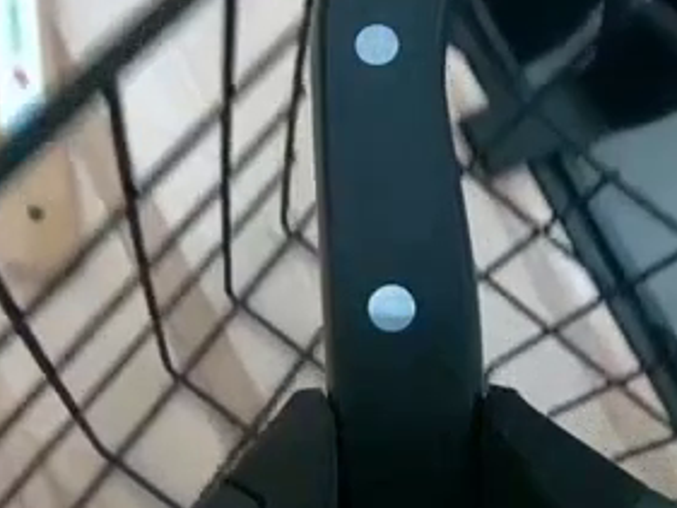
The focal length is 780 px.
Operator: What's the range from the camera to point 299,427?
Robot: That's 8.9 centimeters.
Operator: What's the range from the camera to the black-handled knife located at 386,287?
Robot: That's 10.0 centimeters.
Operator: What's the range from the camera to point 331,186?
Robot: That's 10.5 centimeters.
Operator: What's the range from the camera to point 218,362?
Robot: That's 23.1 centimeters.
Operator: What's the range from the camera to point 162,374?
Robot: That's 22.5 centimeters.
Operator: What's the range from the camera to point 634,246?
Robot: That's 29.2 centimeters.
